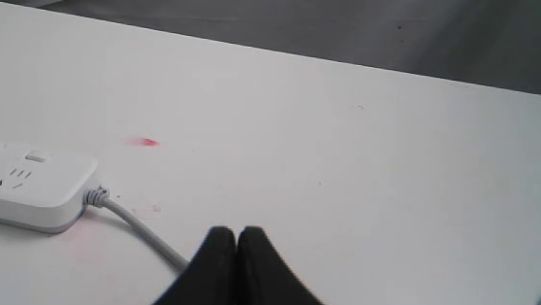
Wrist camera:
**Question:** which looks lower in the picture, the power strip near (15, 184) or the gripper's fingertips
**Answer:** The gripper's fingertips.

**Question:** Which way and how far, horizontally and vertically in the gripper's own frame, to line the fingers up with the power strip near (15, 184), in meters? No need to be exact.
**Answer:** 0.16 m to the left, 0.08 m down.

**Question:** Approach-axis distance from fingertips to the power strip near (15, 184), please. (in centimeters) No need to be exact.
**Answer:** Approx. 23 cm.

